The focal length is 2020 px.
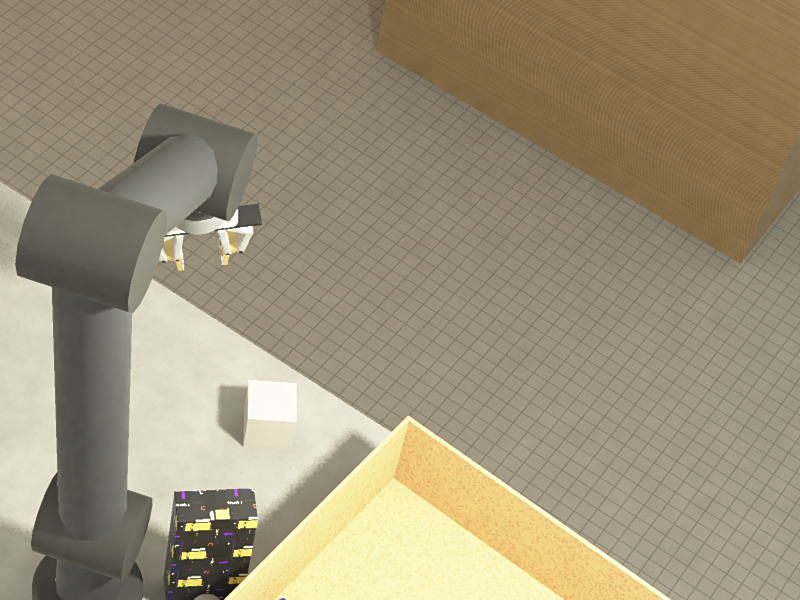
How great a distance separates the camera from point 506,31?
12.999 feet

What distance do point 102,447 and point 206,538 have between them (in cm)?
26.6

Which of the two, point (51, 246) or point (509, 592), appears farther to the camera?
point (509, 592)

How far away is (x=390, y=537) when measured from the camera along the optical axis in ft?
7.748

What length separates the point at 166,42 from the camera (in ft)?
13.553

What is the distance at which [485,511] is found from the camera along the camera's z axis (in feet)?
7.673

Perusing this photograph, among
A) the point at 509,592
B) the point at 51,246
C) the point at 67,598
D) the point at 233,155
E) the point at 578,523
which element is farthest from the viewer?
the point at 578,523

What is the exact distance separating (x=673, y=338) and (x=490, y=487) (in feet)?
5.216

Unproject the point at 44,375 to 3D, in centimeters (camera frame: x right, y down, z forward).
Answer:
(-42.8, 9.1, 243.6)

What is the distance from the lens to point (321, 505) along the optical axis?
2234mm

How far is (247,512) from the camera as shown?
2.147m

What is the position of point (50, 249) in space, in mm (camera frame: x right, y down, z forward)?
(-289, -42, 1670)

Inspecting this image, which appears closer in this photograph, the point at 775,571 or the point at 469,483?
the point at 469,483

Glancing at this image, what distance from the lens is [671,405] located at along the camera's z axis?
12.231ft

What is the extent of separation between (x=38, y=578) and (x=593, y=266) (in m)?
1.905

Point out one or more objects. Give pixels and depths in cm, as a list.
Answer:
- box (209, 542): 216.7 cm

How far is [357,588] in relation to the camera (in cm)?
231.0

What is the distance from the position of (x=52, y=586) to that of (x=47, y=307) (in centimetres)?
42.4
